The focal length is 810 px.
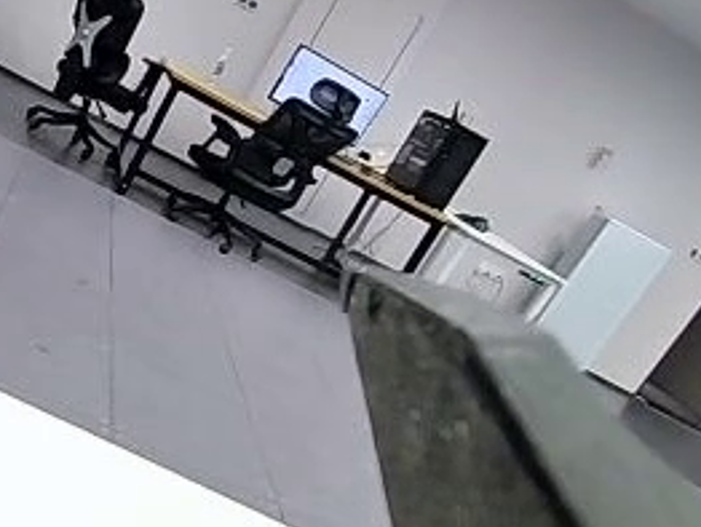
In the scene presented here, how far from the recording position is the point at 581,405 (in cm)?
7.0

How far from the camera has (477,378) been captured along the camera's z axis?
7.1 centimetres

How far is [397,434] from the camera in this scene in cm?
8.8

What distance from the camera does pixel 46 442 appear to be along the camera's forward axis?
0.366 metres

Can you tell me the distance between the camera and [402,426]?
0.281 ft
